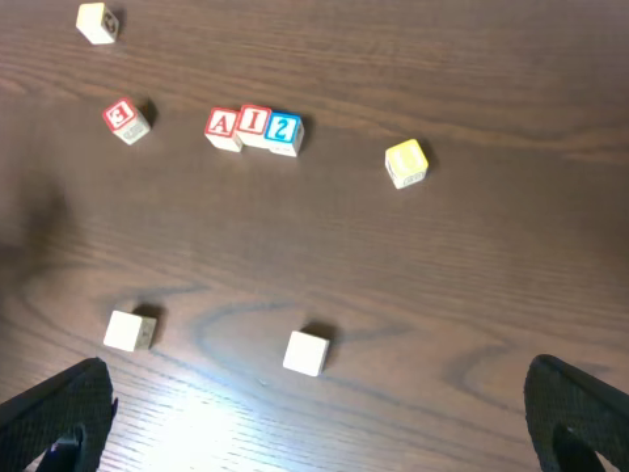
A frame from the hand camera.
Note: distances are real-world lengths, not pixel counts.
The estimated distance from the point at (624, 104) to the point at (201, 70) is 16.9 inches.
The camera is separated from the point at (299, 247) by 16.1 inches.
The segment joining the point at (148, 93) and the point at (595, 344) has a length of 19.8 inches.
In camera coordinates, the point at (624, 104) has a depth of 15.6 inches.
